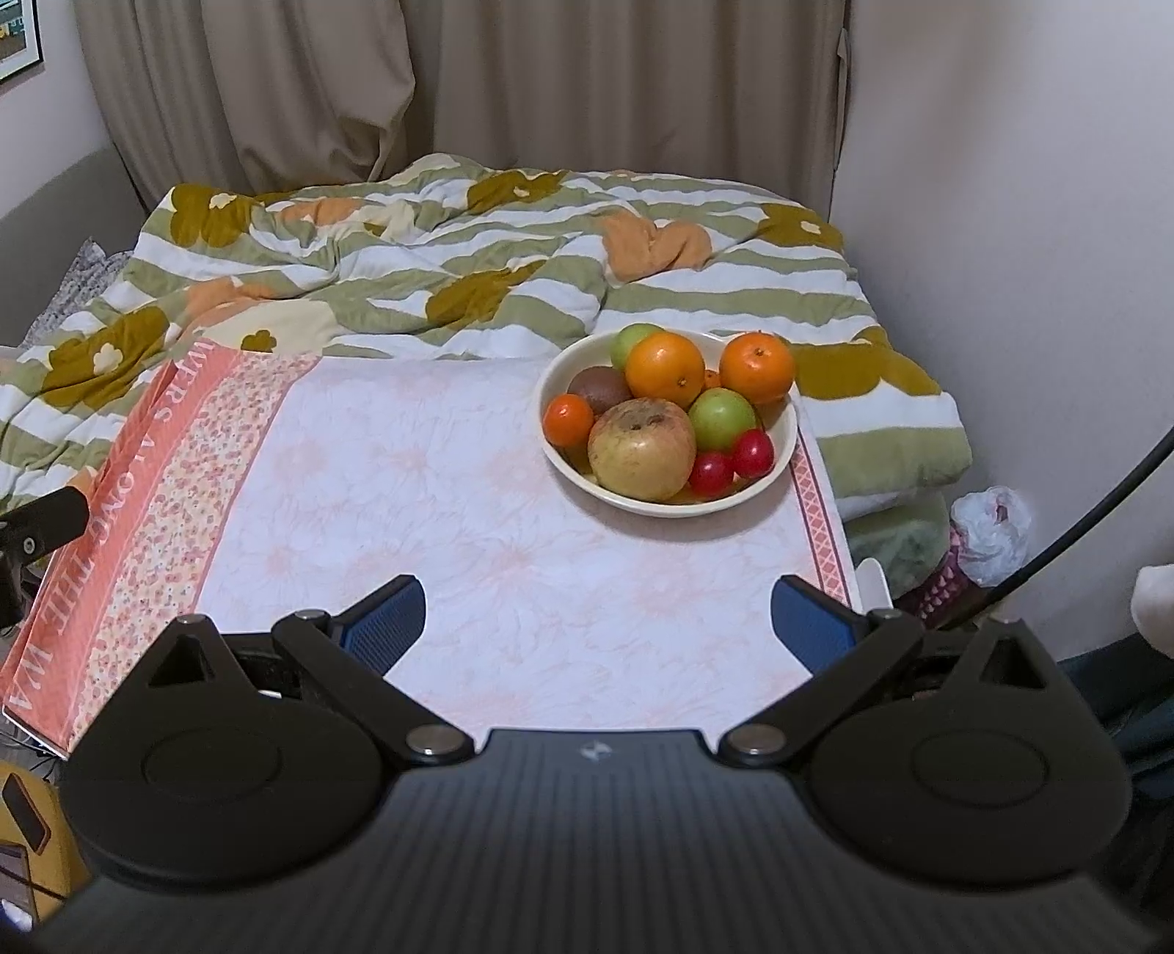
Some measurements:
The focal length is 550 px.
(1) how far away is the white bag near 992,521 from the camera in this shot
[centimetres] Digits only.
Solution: 67.5
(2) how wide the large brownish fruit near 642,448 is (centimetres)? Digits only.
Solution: 7.0
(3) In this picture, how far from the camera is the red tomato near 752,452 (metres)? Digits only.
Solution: 0.365
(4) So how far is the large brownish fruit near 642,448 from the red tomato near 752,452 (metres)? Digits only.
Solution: 0.082
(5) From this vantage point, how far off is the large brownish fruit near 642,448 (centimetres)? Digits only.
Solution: 34.2
